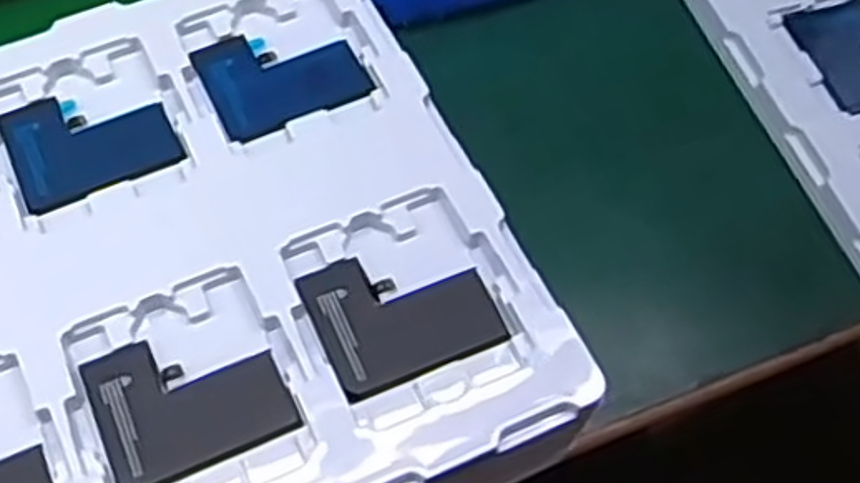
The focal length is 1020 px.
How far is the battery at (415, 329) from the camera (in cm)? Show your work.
Opposite edges: (321, 345), (482, 280)
Real size ≈ 7.5 cm
Size in the image = √((482 − 321)² + (345 − 280)²) = 174 px
Depth = focal length × real size / size in the image = 1020 × 7.5 / 174 = 44.0 cm
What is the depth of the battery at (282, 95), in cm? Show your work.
Opposite edges: (210, 101), (351, 48)
Real size ≈ 7.6 cm
Size in the image = √((351 − 210)² + (101 − 48)²) = 151 px
Depth = focal length × real size / size in the image = 1020 × 7.6 / 151 = 51.3 cm
